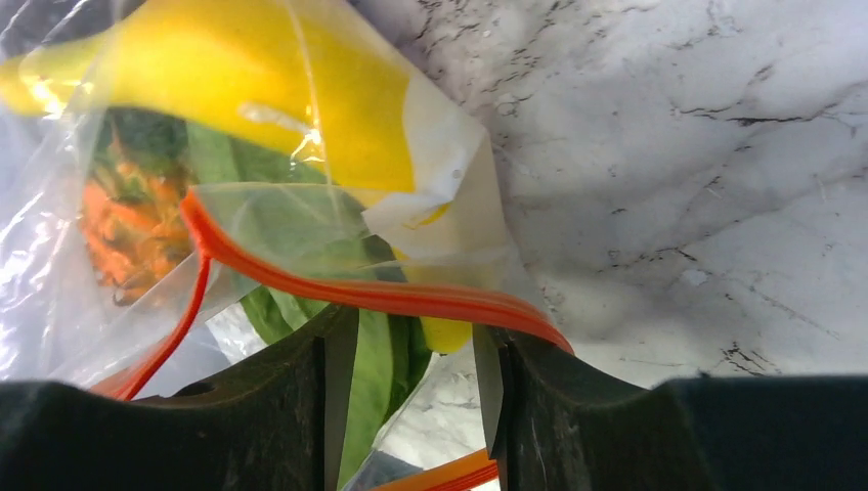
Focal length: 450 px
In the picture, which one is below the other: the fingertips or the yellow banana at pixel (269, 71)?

The fingertips.

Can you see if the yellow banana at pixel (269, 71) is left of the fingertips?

Yes.

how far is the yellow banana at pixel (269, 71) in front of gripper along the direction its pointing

0.032 meters.

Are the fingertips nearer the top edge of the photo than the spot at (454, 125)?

No.

